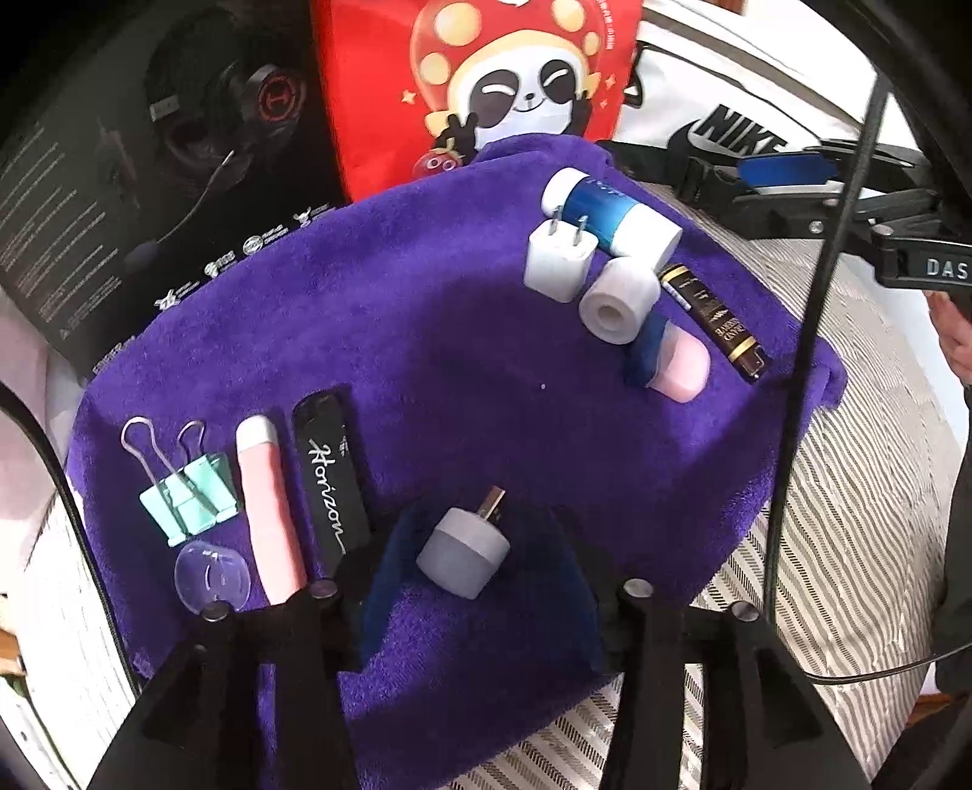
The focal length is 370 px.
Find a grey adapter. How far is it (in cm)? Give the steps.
Position in the image: (465, 550)
Opposite edges: (441, 518), (504, 560)
Apparent size = sqrt((504 - 441)**2 + (560 - 518)**2) = 76 px
Real size ~ 2.3 cm
Distance = focal length * real size / apparent size = 370 * 2.3 / 76 = 11.2 cm
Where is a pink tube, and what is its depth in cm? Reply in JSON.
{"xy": [270, 516], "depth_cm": 11.2}
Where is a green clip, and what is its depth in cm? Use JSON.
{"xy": [182, 498], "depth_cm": 10.8}
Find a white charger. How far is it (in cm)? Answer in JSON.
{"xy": [559, 261], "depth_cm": 15.0}
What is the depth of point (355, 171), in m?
0.169
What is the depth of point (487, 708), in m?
0.097
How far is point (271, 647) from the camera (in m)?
0.063
